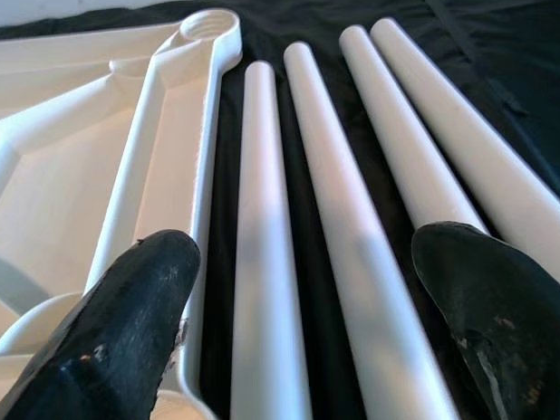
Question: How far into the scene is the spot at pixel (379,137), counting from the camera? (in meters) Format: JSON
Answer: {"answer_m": 0.227}

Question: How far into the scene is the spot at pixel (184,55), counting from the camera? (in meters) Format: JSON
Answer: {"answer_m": 0.284}

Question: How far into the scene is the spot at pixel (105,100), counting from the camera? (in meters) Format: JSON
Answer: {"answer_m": 0.277}

